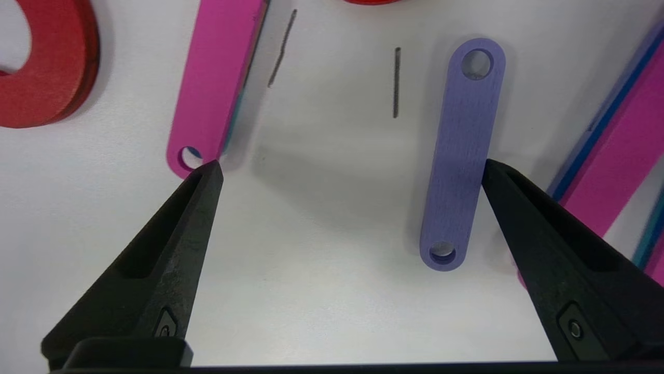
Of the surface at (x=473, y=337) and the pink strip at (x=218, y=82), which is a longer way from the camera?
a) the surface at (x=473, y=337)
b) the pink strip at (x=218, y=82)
a) the surface at (x=473, y=337)
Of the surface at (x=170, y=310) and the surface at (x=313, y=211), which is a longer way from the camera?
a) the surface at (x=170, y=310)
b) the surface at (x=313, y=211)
b) the surface at (x=313, y=211)
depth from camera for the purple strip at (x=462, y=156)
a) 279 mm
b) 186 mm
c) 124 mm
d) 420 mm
c) 124 mm
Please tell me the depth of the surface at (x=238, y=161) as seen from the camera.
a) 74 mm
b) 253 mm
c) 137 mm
c) 137 mm
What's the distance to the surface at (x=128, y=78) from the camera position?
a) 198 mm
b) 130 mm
b) 130 mm
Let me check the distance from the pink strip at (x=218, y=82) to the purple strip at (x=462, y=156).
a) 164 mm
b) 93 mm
b) 93 mm
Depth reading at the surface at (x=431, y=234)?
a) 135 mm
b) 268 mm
a) 135 mm
